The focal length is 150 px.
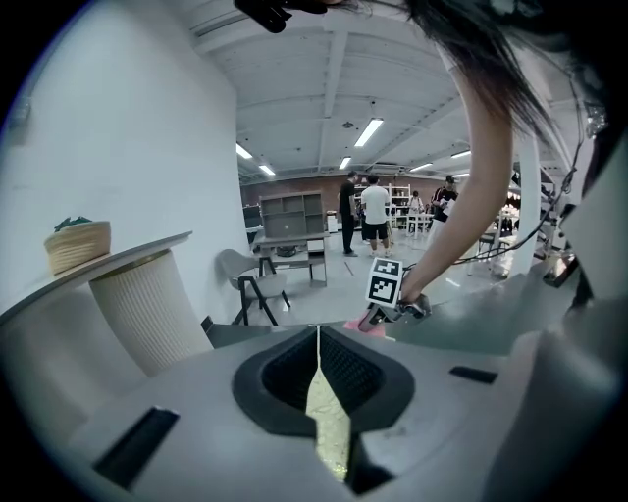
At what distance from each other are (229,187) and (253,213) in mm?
2282

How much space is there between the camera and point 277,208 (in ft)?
6.725

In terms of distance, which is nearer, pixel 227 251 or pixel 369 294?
pixel 369 294

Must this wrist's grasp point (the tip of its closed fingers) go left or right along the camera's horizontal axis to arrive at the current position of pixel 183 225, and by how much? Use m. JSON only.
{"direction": "left", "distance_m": 0.911}

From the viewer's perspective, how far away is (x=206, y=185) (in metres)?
1.054

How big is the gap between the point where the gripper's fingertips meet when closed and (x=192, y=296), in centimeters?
116.7

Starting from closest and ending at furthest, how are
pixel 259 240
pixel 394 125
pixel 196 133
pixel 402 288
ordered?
pixel 402 288, pixel 196 133, pixel 259 240, pixel 394 125

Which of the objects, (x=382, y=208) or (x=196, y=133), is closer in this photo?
(x=196, y=133)

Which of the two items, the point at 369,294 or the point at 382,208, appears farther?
the point at 382,208

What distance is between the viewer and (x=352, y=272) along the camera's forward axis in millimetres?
2397

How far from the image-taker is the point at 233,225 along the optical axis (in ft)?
4.949

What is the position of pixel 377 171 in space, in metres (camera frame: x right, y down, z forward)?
(2.211, -2.835, 4.606)

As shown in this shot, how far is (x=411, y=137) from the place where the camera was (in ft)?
8.249

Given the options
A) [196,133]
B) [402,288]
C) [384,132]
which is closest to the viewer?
[402,288]

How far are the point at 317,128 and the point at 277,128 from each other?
0.852 m

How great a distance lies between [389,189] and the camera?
4.639 metres

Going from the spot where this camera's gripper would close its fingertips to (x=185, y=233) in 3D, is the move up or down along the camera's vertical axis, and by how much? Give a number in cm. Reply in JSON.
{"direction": "up", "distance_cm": 10.1}

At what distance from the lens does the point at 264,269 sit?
1.610m

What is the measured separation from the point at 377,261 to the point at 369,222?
2.595 m

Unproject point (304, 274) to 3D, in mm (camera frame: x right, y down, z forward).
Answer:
(-164, 383, 2470)

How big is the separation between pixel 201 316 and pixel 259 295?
0.478 metres

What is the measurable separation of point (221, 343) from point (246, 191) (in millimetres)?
4682

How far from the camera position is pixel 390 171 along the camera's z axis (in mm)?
4509

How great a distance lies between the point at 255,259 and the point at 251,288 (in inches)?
14.35

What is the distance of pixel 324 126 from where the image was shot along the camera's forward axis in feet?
7.665

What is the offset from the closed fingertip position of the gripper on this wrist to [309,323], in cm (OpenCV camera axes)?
(-5.6, 66.6, 128.5)

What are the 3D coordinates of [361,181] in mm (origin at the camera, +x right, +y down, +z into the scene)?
(1672, -2473, 4834)
